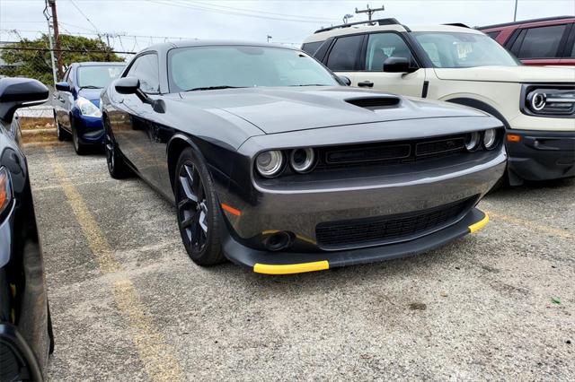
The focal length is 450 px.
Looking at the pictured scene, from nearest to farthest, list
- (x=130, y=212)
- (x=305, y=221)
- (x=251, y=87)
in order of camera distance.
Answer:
1. (x=305, y=221)
2. (x=251, y=87)
3. (x=130, y=212)

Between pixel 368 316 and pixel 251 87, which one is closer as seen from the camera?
pixel 368 316

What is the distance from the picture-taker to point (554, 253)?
2.91 metres

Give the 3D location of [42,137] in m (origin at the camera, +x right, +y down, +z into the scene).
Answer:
(-4.78, -1.04, 8.81)

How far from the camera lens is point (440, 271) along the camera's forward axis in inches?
104

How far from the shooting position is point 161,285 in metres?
2.55

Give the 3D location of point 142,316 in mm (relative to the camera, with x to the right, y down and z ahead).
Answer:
(-719, 625, 2236)

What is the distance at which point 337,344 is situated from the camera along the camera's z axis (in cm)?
198

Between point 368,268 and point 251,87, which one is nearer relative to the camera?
point 368,268

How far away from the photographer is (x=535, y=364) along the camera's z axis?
1.83m

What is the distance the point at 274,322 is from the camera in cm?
217

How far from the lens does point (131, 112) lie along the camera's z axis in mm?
3836

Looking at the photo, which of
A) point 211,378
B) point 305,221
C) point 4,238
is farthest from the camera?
point 305,221

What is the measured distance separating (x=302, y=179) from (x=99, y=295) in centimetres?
130

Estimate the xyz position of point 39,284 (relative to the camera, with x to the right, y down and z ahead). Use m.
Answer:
(-0.83, 0.31, 1.51)

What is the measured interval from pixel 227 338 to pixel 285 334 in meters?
0.26

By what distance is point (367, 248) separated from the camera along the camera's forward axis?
2.38 metres

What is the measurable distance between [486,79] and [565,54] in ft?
9.17

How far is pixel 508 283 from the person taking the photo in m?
2.50

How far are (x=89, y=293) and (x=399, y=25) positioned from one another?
14.5 ft

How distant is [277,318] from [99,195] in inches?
119

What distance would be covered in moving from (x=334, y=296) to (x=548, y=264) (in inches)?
54.6

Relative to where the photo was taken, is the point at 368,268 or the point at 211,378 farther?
the point at 368,268
